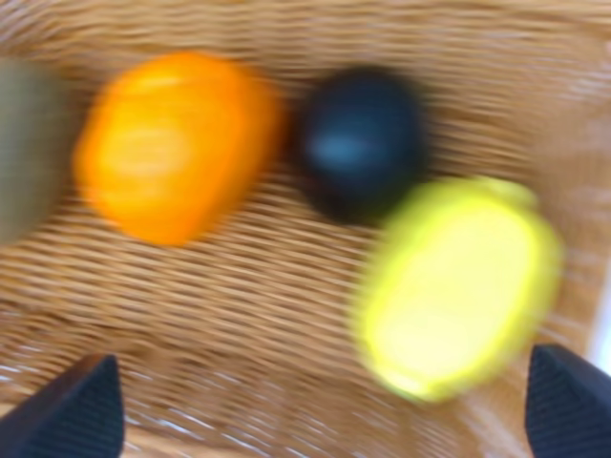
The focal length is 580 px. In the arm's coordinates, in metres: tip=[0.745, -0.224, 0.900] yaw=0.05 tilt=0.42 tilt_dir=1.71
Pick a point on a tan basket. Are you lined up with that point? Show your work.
Tan basket: pixel (223, 326)
Where the gripper would land: (314, 300)
Offset right in the picture ≈ -0.044 m
Offset up in the picture ≈ -0.013 m
Picture right, in the arm's axes = (cos(yaw), sin(yaw)) = (cos(0.05), sin(0.05)) = (0.999, 0.050)
Picture up, in the arm's axes = (-sin(yaw), cos(yaw)) = (-0.050, 0.999)
Move = offset right × picture right + offset up × picture up = -0.044 × (0.999, 0.050) + (-0.013) × (-0.050, 0.999) = (-0.043, -0.015) m
Goal = tip + move = (0.745, -0.224) + (-0.043, -0.015) = (0.702, -0.239) m
Length of the move = √((-0.043)² + (-0.015)²) = 0.046 m
Lined up (within 0.02 m)? 0.046 ≥ 0.02, so no
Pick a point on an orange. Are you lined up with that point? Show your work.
Orange: pixel (181, 134)
Where the gripper would land: (314, 300)
Offset right in the picture ≈ -0.049 m
Offset up in the picture ≈ 0.068 m
Picture right, in the arm's axes = (cos(yaw), sin(yaw)) = (cos(0.05), sin(0.05)) = (0.999, 0.050)
Picture up, in the arm's axes = (-sin(yaw), cos(yaw)) = (-0.050, 0.999)
Move = offset right × picture right + offset up × picture up = -0.049 × (0.999, 0.050) + 0.068 × (-0.050, 0.999) = (-0.052, 0.065) m
Goal = tip + move = (0.745, -0.224) + (-0.052, 0.065) = (0.693, -0.159) m
Length of the move = √((-0.052)² + 0.065²) = 0.083 m
Lined up (within 0.02 m)? 0.083 ≥ 0.02, so no
